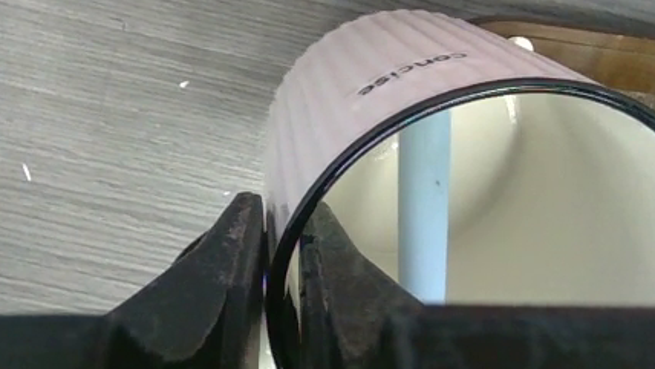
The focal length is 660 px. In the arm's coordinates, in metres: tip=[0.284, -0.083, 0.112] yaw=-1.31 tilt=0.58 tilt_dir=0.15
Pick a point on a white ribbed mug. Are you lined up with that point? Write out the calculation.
White ribbed mug: at (583, 208)
Where the gripper would land: (263, 103)
Offset right in the image: about 0.079 m
Offset up in the image: about -0.009 m
Image right, in the arm's axes = (cos(yaw), sin(yaw)) = (cos(-1.31), sin(-1.31)) = (0.258, -0.966)
Image up, in the arm's axes = (-sin(yaw), cos(yaw)) = (0.966, 0.258)
Move = offset right * image right + offset up * image up = 0.079 * (0.258, -0.966) + (-0.009) * (0.966, 0.258) = (0.012, -0.079) m
New position = tip + move = (0.284, -0.083) + (0.012, -0.079) = (0.296, -0.162) m
Distance to move = sqrt(0.012^2 + (-0.079)^2) = 0.080 m
Lined up (within 0.02 m)? 0.080 >= 0.02, so no
